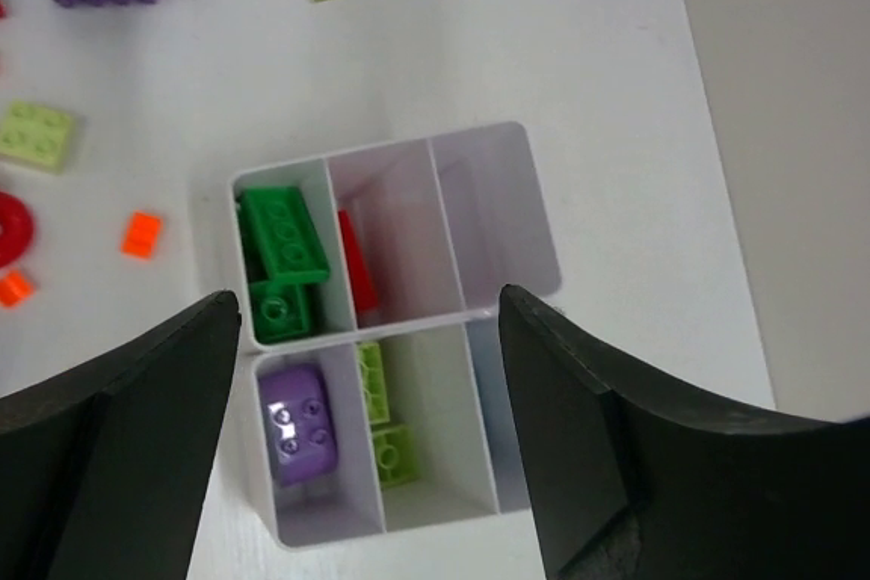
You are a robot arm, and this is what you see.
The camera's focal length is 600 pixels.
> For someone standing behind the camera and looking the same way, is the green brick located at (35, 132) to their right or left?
left
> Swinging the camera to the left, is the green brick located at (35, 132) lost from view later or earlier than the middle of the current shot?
later
